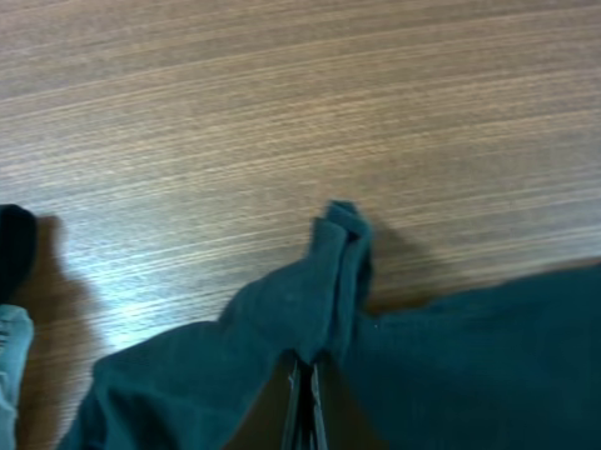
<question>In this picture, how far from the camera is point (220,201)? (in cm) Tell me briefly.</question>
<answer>Roughly 21.7 centimetres from the viewpoint.</answer>
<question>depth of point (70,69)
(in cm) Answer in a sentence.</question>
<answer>It's 24.9 centimetres away.</answer>
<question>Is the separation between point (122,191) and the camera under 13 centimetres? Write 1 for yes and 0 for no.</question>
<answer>0</answer>
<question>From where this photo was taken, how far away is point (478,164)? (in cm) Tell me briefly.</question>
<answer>21.2 centimetres or so.</answer>
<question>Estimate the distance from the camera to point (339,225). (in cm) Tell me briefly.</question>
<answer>Approximately 20.3 centimetres.</answer>
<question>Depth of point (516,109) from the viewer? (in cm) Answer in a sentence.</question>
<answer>It's 22.0 centimetres away.</answer>
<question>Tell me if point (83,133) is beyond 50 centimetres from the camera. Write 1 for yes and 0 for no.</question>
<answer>0</answer>
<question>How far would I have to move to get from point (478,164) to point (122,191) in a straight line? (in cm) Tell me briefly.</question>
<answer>roughly 19.2 centimetres</answer>
